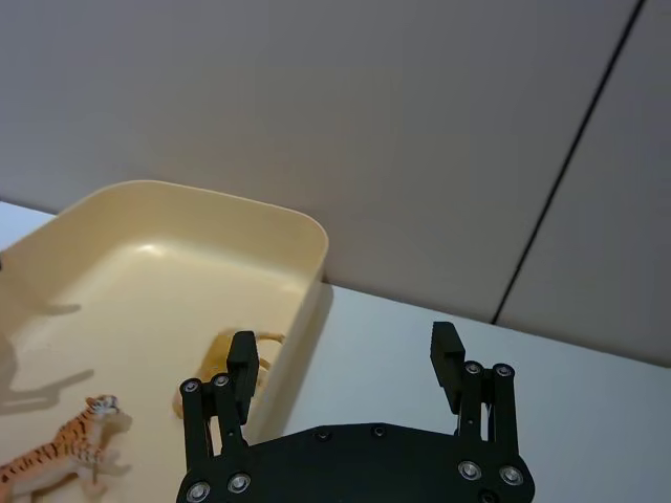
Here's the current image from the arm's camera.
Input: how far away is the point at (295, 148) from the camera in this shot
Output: About 366 mm.
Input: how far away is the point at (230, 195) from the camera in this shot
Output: About 414 mm.
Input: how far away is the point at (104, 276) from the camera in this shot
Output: About 426 mm.
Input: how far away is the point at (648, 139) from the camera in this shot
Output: About 278 mm.
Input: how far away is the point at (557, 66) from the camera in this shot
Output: About 268 mm.
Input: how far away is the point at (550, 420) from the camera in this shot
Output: About 339 mm.
